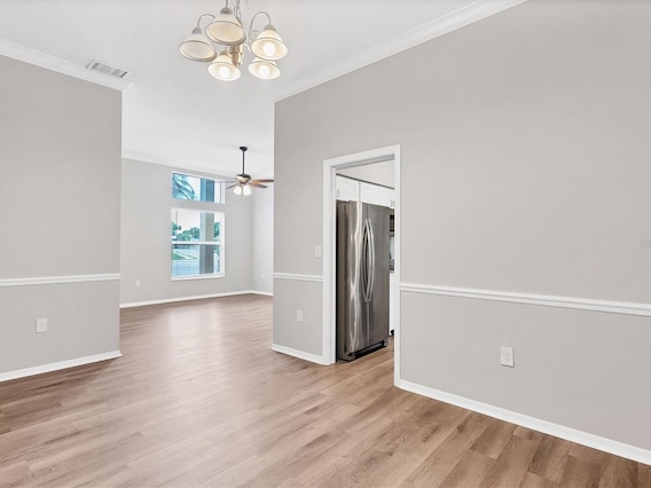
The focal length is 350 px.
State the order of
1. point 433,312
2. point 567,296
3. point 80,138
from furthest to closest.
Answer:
point 80,138 > point 433,312 > point 567,296

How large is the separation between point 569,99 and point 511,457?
2252 mm

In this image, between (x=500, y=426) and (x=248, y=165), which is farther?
(x=248, y=165)

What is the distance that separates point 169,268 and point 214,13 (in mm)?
5966

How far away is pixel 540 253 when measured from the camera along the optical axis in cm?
241

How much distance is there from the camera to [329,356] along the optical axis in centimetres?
364

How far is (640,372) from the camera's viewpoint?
6.80 feet

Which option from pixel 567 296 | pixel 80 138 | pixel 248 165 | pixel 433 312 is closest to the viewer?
pixel 567 296

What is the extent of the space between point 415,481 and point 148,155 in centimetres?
729

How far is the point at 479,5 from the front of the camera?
2591 millimetres

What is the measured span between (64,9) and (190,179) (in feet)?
18.4

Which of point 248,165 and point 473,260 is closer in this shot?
point 473,260

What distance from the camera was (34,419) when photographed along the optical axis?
237 centimetres

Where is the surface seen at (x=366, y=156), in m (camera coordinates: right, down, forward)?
(0.38, -0.83, 3.32)

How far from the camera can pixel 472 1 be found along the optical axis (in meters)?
2.58

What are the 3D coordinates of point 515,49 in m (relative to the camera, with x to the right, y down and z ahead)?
(1.34, -1.37, 2.51)

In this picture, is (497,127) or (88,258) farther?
(88,258)

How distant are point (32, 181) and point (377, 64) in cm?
345

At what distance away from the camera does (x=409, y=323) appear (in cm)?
303

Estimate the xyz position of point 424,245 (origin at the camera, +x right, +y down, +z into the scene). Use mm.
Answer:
(833, 15, 2964)

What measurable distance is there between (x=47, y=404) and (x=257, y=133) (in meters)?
4.38

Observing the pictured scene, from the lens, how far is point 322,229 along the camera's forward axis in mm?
3698

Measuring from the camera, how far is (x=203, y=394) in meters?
2.82
